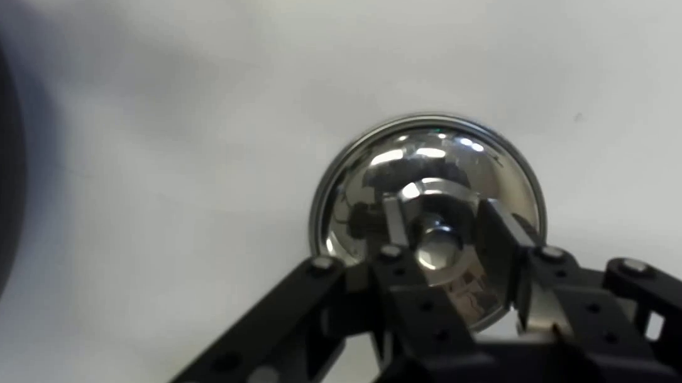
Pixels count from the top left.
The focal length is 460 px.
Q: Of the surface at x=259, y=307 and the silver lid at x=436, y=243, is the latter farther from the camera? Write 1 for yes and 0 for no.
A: 1
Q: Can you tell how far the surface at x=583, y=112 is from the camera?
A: 18.3 centimeters
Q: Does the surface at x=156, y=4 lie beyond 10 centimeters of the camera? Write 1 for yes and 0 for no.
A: 1
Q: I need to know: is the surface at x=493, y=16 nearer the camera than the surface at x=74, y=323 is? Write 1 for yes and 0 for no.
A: 1
